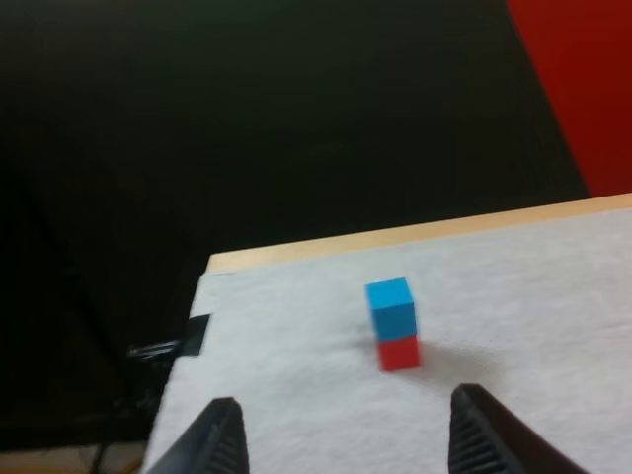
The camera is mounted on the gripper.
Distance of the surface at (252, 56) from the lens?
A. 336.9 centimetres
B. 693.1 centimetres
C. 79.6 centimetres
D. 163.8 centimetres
C. 79.6 centimetres
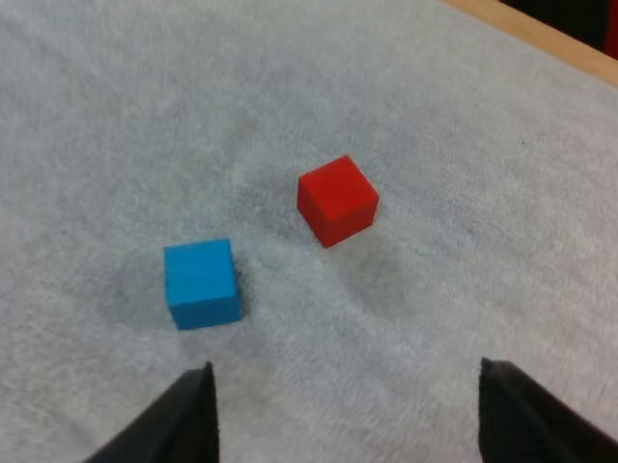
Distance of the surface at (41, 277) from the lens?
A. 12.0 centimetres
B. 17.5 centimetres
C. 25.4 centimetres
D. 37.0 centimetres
D. 37.0 centimetres
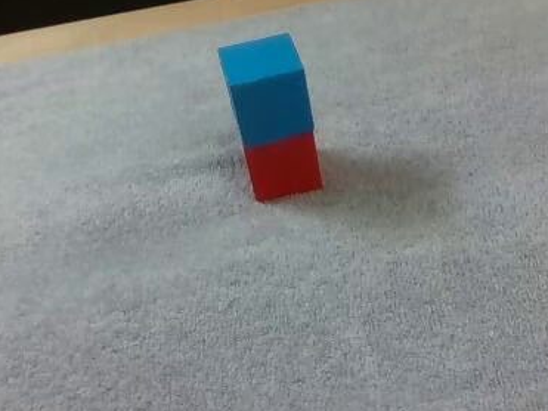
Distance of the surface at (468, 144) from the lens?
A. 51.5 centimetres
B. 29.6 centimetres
A. 51.5 centimetres
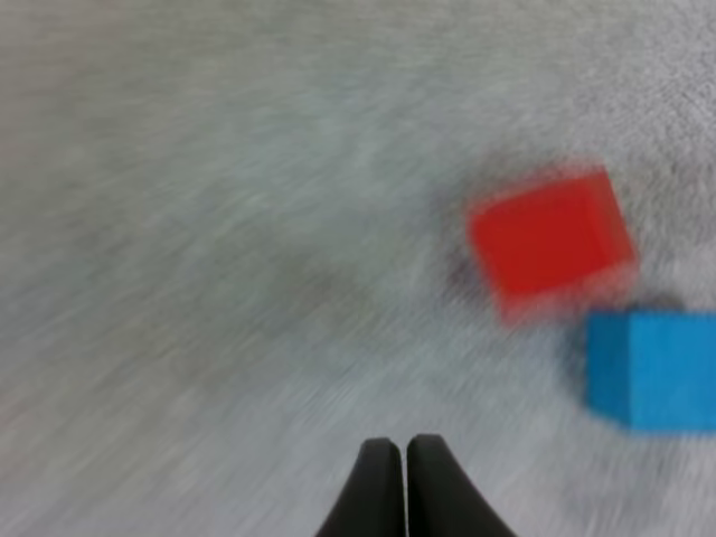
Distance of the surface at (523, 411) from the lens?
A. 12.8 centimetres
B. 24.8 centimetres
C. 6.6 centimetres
B. 24.8 centimetres
